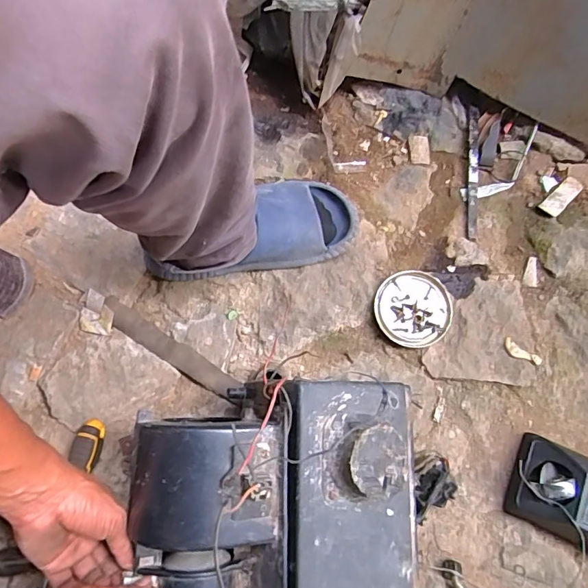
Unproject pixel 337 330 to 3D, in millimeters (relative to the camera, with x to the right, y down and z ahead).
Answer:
(59, 50, 625)

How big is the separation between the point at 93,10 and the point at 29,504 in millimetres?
386

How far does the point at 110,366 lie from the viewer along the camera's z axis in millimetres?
601

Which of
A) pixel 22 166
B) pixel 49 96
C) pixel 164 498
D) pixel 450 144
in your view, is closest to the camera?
pixel 49 96

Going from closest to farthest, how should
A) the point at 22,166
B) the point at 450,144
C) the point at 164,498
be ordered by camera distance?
the point at 22,166 → the point at 164,498 → the point at 450,144

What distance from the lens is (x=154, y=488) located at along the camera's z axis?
41.0 centimetres

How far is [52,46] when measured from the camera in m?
0.147

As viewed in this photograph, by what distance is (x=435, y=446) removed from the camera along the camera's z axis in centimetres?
59.1

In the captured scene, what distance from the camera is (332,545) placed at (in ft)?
1.370

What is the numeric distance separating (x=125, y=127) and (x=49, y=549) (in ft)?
1.324

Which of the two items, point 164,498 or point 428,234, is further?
point 428,234

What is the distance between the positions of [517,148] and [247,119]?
562 millimetres

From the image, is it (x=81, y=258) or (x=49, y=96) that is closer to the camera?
(x=49, y=96)

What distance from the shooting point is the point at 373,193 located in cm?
68.4

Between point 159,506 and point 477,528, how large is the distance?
395 mm

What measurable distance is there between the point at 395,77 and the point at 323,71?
115 mm

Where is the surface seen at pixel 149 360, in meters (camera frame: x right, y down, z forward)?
(-0.191, 0.087, 0.606)

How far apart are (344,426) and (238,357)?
0.225 m

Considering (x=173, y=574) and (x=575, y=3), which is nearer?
(x=173, y=574)

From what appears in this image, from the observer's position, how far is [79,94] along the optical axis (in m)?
0.157

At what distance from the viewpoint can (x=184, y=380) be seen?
0.609m

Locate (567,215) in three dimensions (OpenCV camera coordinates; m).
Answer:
(0.395, -0.114, 0.664)

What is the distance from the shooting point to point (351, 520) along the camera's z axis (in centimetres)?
43.1
